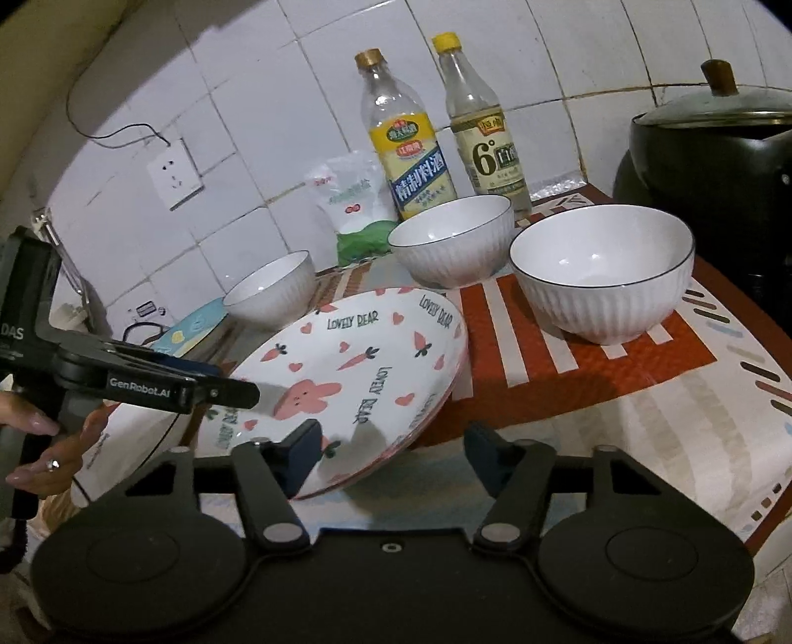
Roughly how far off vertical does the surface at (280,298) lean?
22°

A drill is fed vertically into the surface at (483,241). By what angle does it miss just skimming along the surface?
12°

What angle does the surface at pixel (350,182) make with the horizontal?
65°

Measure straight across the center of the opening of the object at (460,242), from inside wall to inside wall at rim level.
11.2cm

